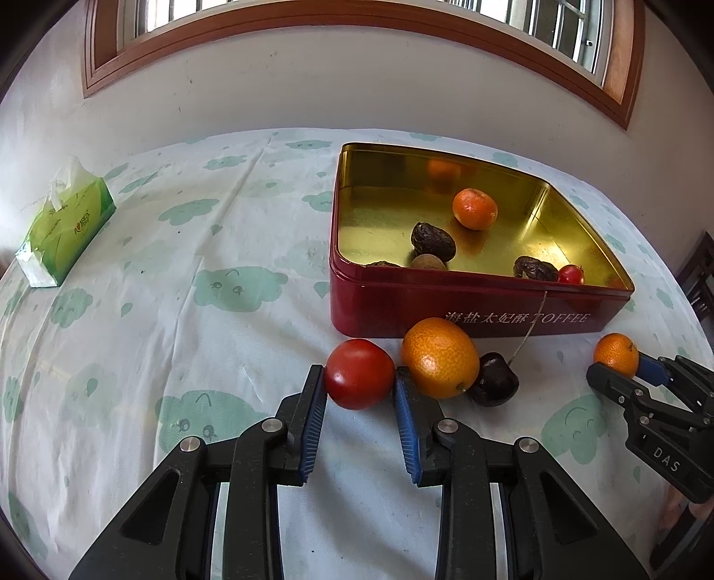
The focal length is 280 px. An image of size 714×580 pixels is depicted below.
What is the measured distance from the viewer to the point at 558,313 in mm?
141

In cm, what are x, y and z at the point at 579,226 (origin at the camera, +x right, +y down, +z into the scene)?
(21.7, -7.5, 20.0)

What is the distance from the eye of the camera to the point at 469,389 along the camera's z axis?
0.418 ft

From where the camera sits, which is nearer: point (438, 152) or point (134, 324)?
point (134, 324)

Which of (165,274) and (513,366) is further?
(165,274)

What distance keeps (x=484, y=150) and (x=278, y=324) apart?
0.479 meters

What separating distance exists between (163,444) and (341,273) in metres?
0.126

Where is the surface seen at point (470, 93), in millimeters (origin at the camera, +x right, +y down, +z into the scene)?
(244, -458, 439)

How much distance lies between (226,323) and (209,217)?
0.424 feet

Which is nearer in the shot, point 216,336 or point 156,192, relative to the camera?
point 216,336

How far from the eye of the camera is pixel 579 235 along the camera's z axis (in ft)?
0.663

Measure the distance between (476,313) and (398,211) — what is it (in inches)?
5.36

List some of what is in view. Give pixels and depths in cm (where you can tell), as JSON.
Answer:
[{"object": "dark cherry", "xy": [494, 379], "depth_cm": 12.0}, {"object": "larger orange citrus", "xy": [440, 357], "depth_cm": 11.5}, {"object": "bench", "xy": [178, 312], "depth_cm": 15.0}, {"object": "green tissue pack", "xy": [67, 232]}, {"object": "cherry tomato", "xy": [570, 275], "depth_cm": 17.5}, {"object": "red tomato", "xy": [358, 374], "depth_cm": 10.7}]

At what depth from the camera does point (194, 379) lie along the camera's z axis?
4.90 inches

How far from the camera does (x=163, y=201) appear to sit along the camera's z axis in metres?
0.240

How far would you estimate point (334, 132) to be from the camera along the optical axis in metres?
0.385

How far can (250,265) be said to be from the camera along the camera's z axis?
0.181 m

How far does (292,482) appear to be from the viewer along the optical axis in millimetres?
65
